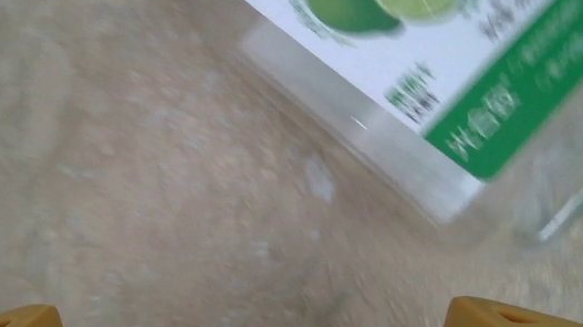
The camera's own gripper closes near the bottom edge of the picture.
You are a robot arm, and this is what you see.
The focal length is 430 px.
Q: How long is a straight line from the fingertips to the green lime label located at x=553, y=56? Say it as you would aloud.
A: Nine centimetres.
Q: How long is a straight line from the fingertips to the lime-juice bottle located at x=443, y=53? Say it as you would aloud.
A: Seven centimetres.
